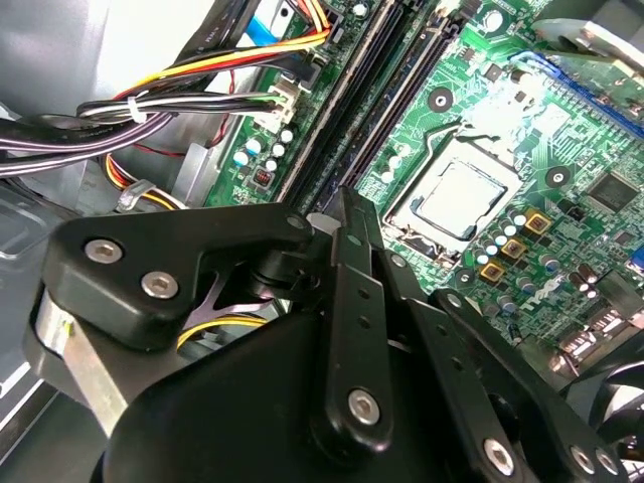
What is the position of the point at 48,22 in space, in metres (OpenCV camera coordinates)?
(-0.145, -0.115, 0.210)

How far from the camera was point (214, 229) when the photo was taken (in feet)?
0.32

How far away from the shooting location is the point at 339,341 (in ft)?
0.25

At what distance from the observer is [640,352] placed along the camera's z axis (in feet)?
0.62

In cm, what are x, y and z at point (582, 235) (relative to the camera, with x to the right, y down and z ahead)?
(14.7, -0.1, 22.1)

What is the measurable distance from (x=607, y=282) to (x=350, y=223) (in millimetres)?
186

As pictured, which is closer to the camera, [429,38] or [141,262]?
[141,262]

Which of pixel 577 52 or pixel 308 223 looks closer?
pixel 308 223

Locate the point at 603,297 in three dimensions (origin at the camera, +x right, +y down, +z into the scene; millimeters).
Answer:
(171, 36, 238)

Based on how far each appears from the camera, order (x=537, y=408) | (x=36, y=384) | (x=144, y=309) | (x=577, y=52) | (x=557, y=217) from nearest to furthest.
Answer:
(x=144, y=309) → (x=537, y=408) → (x=577, y=52) → (x=36, y=384) → (x=557, y=217)

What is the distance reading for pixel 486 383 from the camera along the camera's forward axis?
4.09 inches

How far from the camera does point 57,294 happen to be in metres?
0.07

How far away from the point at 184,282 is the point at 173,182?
0.598ft

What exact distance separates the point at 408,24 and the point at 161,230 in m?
0.15

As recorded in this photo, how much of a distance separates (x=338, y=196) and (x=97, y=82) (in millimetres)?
163

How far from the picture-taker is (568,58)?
0.15 m

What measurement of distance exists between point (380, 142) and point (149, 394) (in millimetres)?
171

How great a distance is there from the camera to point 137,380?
0.07m

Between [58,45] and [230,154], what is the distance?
112 mm

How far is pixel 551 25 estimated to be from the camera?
0.14 metres

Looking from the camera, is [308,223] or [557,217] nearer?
[308,223]

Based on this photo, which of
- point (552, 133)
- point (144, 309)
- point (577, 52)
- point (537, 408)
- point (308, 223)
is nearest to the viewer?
point (144, 309)

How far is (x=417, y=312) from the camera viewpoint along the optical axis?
10.0 cm
